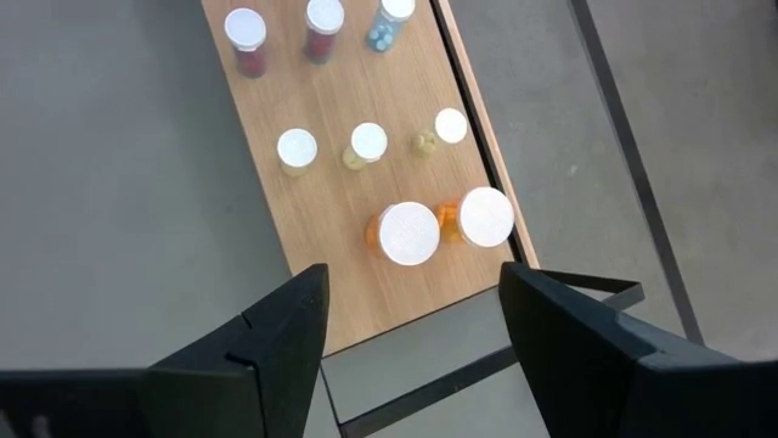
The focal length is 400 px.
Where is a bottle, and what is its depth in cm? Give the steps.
Location: (477, 217)
Edges: (474, 189), (474, 245)
Apparent span = 245 − 189 = 56 px
Physical span ≈ 4.2 cm
Depth = focal length × physical span / apparent span = 400 × 4.2 / 56 = 30.0 cm
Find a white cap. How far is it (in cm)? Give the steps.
Location: (244, 23)
Edges: (225, 29), (265, 29)
Apparent span = 265 − 225 = 40 px
Physical span ≈ 2.6 cm
Depth = focal length × physical span / apparent span = 400 × 2.6 / 40 = 26.0 cm
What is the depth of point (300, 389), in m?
0.08
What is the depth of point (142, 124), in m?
0.34
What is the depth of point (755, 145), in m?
1.65
